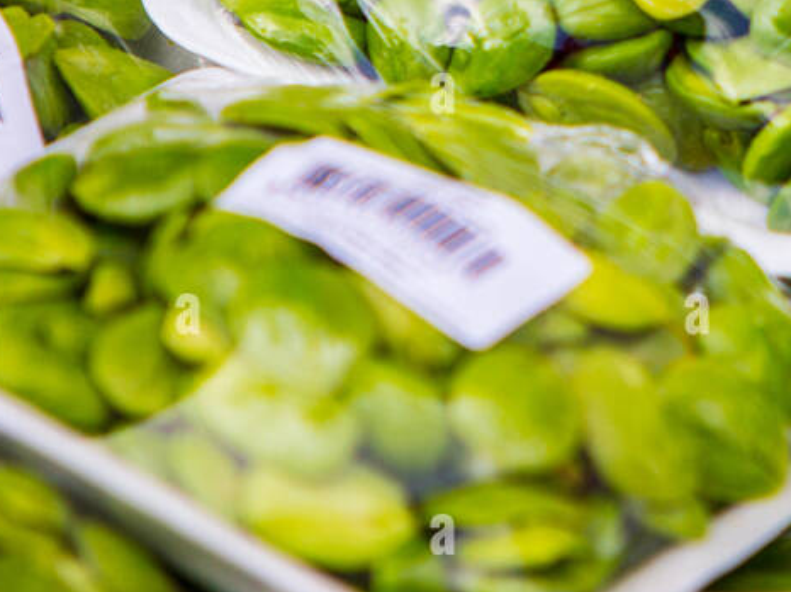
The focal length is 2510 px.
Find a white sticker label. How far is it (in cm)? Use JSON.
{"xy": [415, 236], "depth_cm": 34.4}
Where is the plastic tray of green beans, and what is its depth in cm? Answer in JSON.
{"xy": [355, 374], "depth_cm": 33.1}
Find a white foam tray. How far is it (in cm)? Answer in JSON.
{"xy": [233, 550], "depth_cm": 32.3}
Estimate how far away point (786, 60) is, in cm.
38.6
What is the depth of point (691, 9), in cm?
38.4
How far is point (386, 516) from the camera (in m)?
0.327
